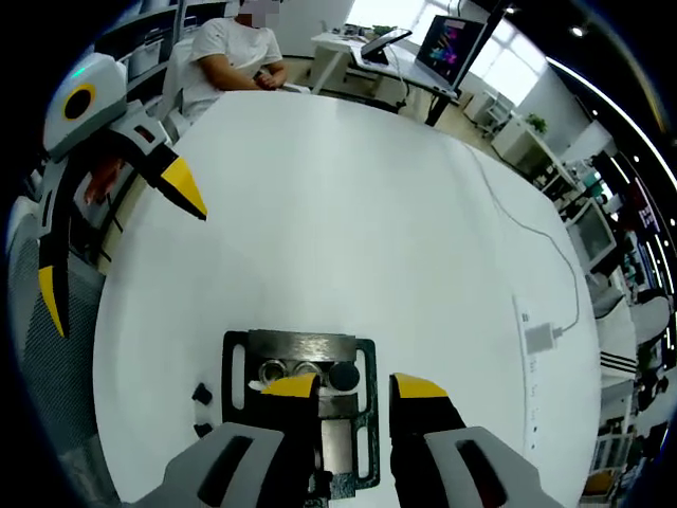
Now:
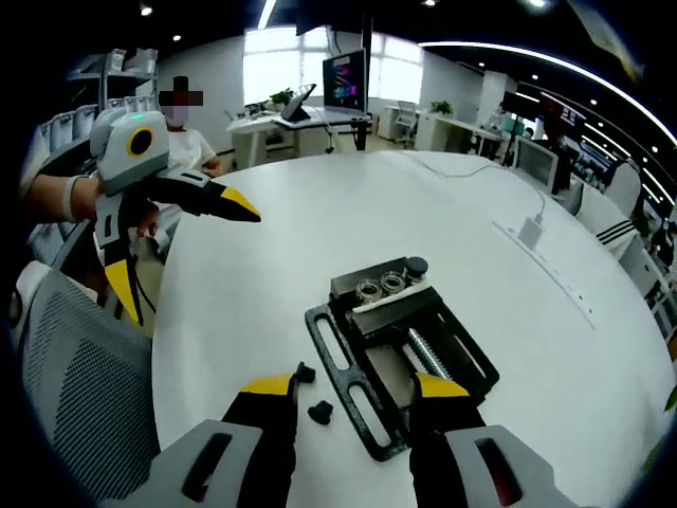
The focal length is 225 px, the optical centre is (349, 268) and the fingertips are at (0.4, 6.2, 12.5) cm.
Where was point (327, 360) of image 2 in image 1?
[225, 392]
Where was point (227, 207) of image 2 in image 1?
[170, 190]
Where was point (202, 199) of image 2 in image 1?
[148, 168]
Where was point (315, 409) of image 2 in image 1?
[199, 426]
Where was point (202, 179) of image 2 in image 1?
[153, 139]
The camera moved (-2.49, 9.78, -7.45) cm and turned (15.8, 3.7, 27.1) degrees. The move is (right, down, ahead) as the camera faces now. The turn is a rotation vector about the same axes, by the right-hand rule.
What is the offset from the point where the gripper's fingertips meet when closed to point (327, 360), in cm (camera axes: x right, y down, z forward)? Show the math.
In image 1: (225, 392)
Lens distortion: too large to triangulate
Depth by eye ≈ 17.4 cm
Right of the camera ≈ -1.8 cm
Down from the camera ≈ 7.6 cm
Offset = (right, down, depth) - fingertips = (-1.8, 7.6, 17.4) - (0.4, 6.2, 12.5) = (-2.2, 1.4, 4.9) cm
Between the fingers? no
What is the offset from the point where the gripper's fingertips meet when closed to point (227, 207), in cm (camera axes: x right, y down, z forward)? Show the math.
In image 1: (170, 190)
Lens distortion: too large to triangulate
Depth by eye ≈ 18.9 cm
Right of the camera ≈ -11.7 cm
Down from the camera ≈ -5.8 cm
Offset = (right, down, depth) - fingertips = (-11.7, -5.8, 18.9) - (0.4, 6.2, 12.5) = (-12.1, -12.0, 6.4) cm
Between the fingers? no
